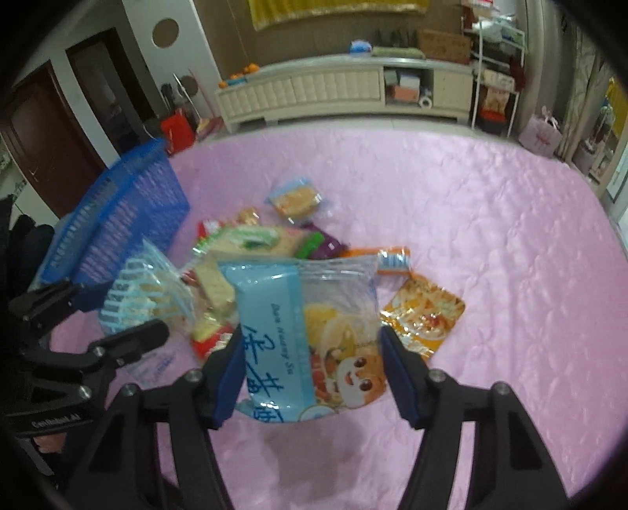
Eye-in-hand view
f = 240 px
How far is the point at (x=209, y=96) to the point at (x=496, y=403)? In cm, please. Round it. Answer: 232
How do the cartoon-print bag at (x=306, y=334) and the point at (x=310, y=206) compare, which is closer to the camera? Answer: cartoon-print bag at (x=306, y=334)
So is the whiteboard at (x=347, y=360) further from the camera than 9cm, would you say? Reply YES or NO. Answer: No whiteboard visible.
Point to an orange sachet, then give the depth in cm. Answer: (x=422, y=314), 19cm
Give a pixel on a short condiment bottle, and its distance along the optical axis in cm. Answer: Short condiment bottle not visible.
